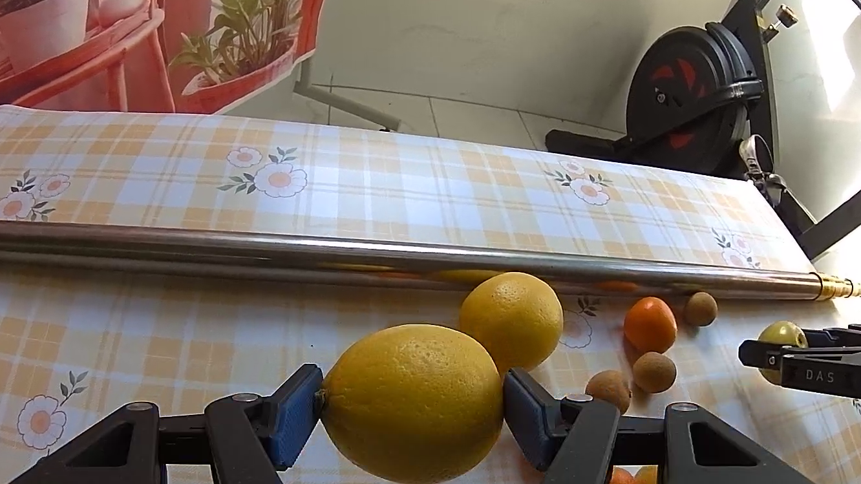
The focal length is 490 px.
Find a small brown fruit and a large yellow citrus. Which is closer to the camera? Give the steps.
Small brown fruit: pixel (654, 371), depth ≈ 27.1 cm
Large yellow citrus: pixel (414, 397), depth ≈ 12.8 cm
Comparison: 12.8 < 27.1
Answer: large yellow citrus
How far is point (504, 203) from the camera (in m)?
0.38
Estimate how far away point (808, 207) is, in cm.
92.0
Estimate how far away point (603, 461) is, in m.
0.07
